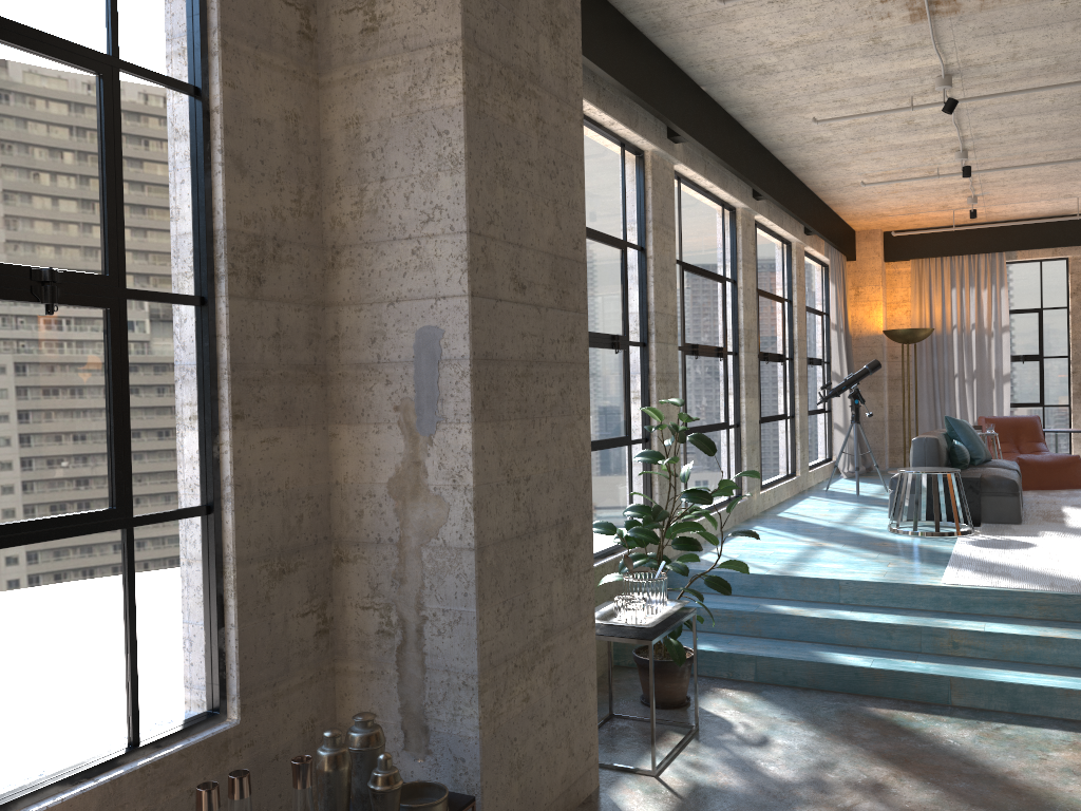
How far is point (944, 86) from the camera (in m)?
6.28
